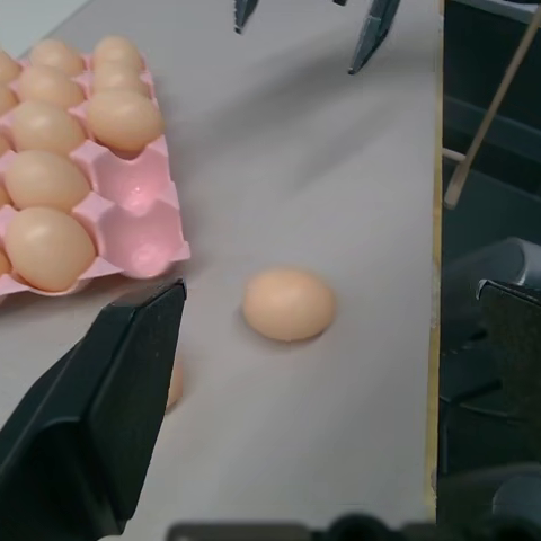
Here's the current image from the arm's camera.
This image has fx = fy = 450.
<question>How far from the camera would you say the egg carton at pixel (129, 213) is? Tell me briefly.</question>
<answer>About 0.254 metres.</answer>
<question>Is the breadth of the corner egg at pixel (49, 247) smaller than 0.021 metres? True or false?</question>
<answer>false</answer>
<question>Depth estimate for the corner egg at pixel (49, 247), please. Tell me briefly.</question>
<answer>I'd estimate 0.215 metres.</answer>
